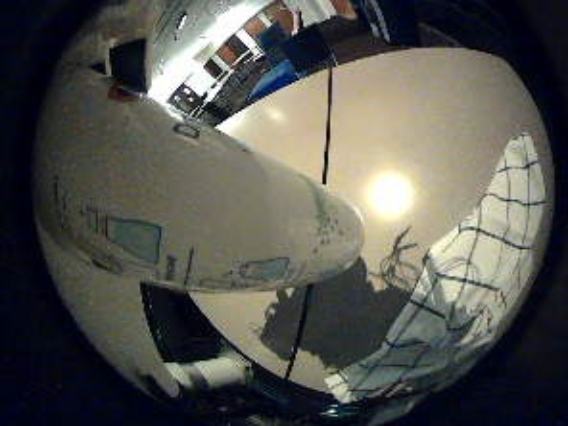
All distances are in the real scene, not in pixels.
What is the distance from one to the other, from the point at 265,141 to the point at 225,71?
5.298m

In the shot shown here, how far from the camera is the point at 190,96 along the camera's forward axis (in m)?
3.218

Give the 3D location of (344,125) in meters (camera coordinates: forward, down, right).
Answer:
(0.248, -0.178, 0.127)

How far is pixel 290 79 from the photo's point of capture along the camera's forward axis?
1.178 metres

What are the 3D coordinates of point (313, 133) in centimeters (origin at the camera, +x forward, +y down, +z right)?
(28.8, -17.8, 6.7)

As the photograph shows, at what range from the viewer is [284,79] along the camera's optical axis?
1.188 meters

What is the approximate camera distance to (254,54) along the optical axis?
253.3 centimetres

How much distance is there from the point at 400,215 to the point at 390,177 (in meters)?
0.061

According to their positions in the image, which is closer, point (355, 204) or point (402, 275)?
point (402, 275)

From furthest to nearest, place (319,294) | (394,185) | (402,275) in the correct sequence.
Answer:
(319,294) → (394,185) → (402,275)

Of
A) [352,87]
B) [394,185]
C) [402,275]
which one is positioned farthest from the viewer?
[352,87]

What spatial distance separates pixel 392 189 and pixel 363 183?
47mm

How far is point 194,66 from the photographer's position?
248.2 centimetres

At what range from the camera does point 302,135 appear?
1.008 ft

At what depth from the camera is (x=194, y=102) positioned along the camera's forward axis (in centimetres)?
342.2

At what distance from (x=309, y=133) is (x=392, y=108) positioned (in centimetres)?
19.3

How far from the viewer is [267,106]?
463 mm

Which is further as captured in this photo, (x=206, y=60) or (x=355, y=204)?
(x=206, y=60)

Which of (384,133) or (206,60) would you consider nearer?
(384,133)

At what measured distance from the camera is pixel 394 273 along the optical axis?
0.513 feet

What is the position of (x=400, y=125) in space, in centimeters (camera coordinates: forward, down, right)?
(17.7, -14.5, 21.2)

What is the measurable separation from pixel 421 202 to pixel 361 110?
22.5cm

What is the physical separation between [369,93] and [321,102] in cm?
12.9
